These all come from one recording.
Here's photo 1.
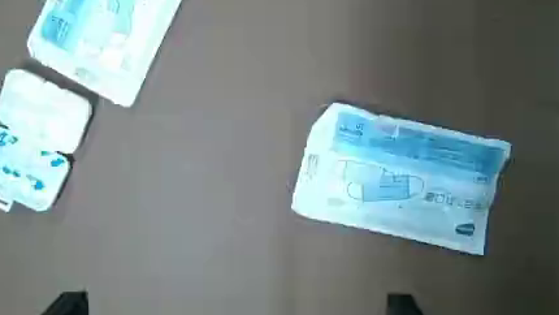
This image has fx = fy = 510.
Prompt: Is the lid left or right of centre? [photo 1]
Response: left

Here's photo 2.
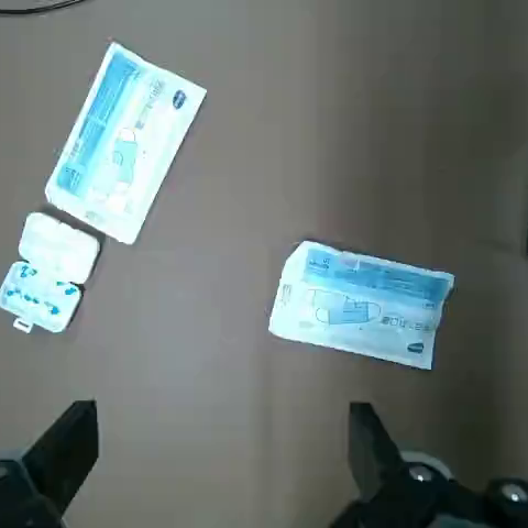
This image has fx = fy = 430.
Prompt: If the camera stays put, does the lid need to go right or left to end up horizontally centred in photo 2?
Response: right

